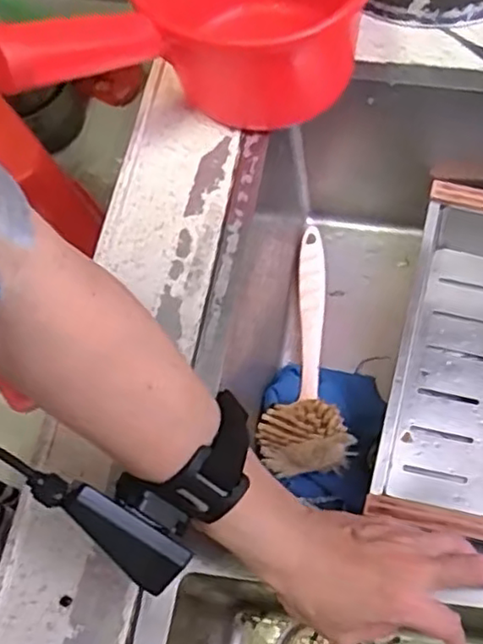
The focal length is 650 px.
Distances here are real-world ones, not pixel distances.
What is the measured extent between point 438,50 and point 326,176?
16.2cm

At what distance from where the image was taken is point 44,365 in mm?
284

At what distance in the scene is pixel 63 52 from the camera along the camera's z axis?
1.479 ft

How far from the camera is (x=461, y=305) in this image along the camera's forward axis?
0.66 m

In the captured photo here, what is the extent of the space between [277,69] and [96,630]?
0.39 m

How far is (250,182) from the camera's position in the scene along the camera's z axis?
0.53 meters

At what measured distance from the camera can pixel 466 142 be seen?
596 millimetres

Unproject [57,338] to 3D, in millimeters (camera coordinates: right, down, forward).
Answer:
(-71, 9, 278)

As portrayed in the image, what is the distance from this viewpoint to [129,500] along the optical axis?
0.34m

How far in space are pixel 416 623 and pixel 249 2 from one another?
0.49 m

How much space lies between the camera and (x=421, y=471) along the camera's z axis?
1.930ft

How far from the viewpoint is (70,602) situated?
0.40 m

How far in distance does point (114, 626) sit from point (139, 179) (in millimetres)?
329

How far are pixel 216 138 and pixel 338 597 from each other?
36.9 cm

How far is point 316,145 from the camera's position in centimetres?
64.7

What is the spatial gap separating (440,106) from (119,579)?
1.498 ft

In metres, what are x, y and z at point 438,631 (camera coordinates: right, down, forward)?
(0.117, 0.185, 0.352)

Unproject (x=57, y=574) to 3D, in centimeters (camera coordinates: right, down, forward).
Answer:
(-11.0, 15.8, 41.0)
